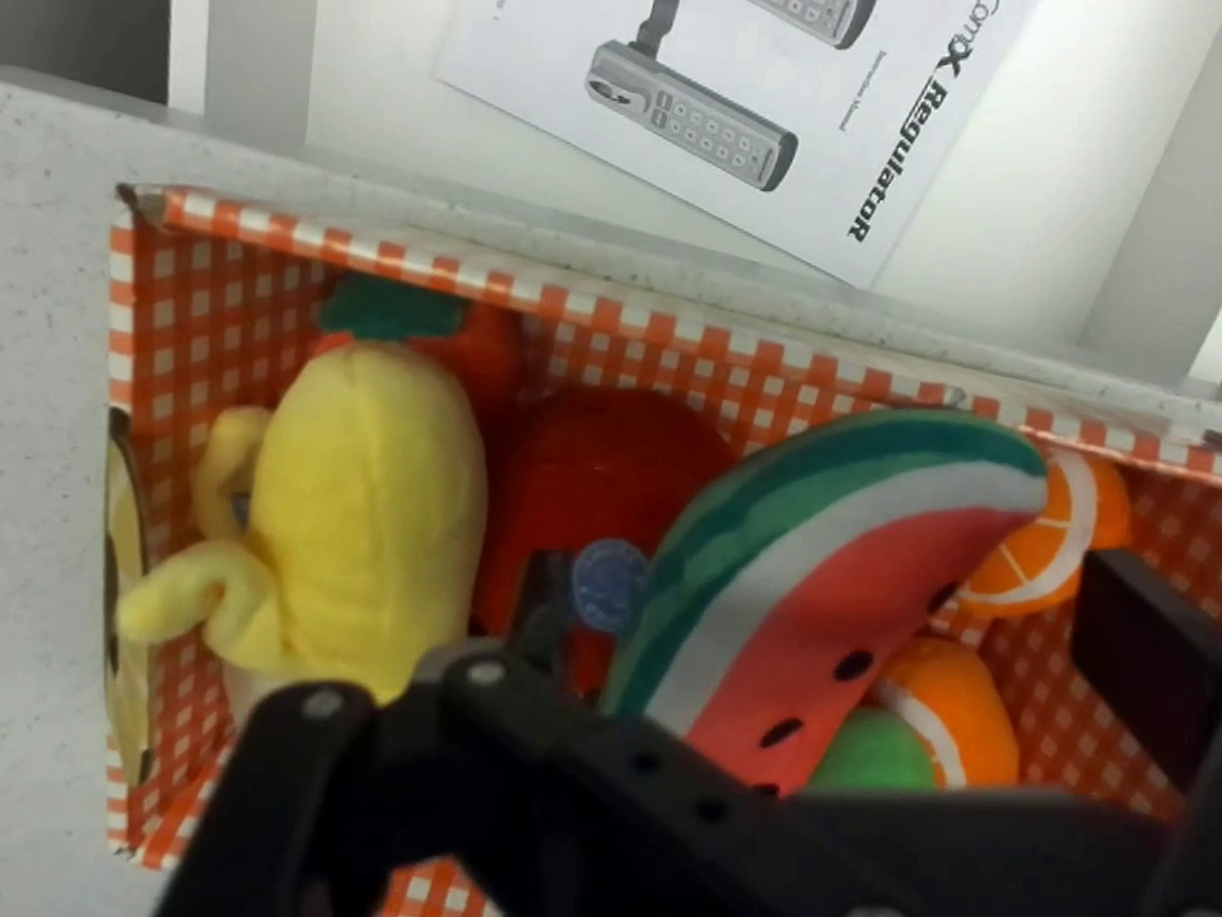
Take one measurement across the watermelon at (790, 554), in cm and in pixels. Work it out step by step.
True span ≈ 4.6 cm
Opposite edges: (710, 485), (898, 647)
Apparent span = √((898 − 710)² + (647 − 485)²) = 248 px
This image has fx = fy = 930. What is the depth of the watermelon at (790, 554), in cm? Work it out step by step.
Distance from the camera = focal length × true span / apparent span = 930 × 4.6 / 248 = 17.2 cm
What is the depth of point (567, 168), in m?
0.419
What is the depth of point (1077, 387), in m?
0.276
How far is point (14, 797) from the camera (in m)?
0.379
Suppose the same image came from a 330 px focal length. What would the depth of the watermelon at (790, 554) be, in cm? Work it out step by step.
Distance from the camera = focal length × true span / apparent span = 330 × 4.6 / 248 = 6.1 cm
